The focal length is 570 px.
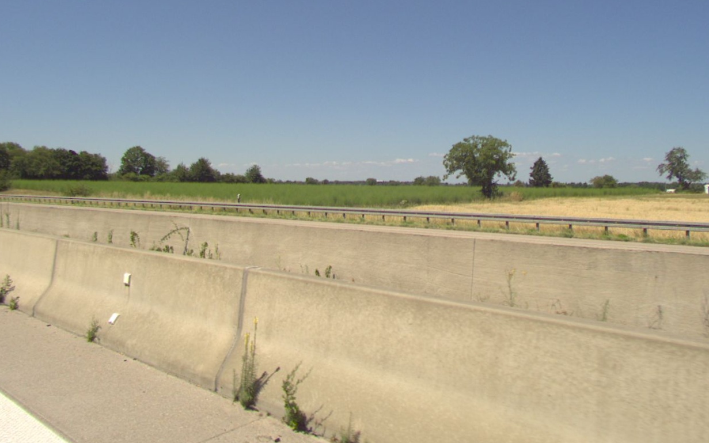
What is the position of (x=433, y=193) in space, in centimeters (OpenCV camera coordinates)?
(850, -294, 6081)

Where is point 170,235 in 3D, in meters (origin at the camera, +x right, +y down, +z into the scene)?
(-2.81, 0.19, 8.89)

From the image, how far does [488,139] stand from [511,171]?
5.34 m

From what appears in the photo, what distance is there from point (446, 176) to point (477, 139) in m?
5.97

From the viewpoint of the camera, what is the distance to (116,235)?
10.3 meters

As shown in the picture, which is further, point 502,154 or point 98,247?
point 502,154

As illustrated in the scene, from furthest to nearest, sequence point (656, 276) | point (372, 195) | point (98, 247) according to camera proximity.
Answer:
point (372, 195)
point (98, 247)
point (656, 276)

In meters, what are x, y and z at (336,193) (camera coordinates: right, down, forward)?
(-2.06, -3.14, 65.35)

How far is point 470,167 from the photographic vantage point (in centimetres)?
6880

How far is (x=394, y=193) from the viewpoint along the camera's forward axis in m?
59.1

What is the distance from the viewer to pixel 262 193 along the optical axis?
183ft

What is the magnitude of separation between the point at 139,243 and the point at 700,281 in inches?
326

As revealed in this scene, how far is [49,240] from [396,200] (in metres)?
45.9

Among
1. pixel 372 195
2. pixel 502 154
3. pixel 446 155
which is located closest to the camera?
pixel 372 195

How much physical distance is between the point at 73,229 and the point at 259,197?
146 feet

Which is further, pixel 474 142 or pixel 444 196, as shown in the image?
pixel 474 142

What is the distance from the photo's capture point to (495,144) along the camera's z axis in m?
67.6

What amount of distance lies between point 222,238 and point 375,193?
175ft

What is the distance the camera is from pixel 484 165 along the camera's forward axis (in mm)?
68775

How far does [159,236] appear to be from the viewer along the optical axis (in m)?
9.36

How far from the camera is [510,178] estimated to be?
223 ft

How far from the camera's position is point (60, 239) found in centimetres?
1185

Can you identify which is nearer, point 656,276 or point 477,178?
point 656,276
